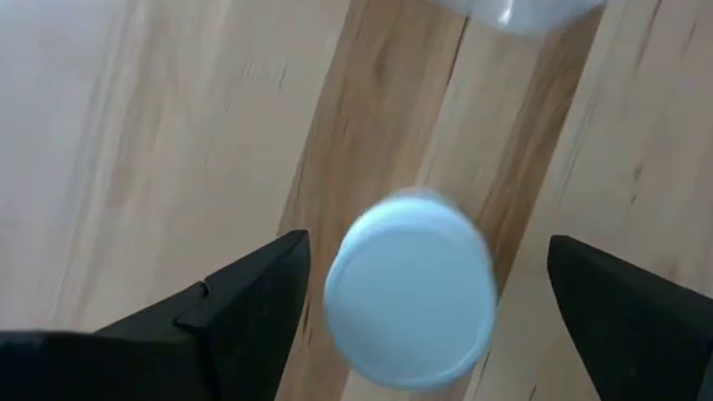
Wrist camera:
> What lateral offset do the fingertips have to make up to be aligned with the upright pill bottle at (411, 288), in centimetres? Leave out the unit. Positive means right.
-0.7
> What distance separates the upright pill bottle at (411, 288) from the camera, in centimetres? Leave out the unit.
8.5
